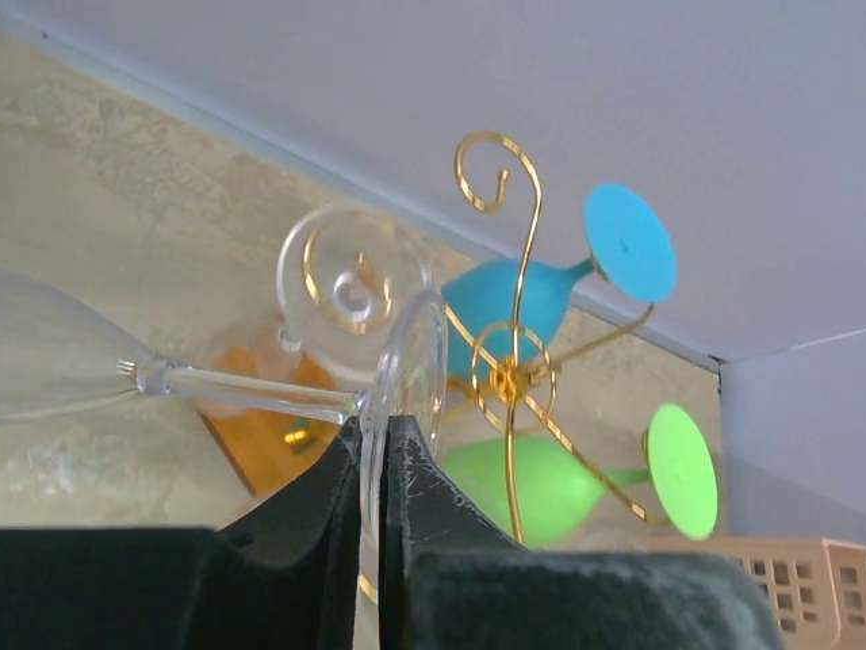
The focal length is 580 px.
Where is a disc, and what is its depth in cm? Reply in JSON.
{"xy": [629, 243], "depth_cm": 33.7}
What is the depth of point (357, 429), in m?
0.131
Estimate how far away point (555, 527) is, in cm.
37.2
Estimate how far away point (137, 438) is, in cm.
47.9
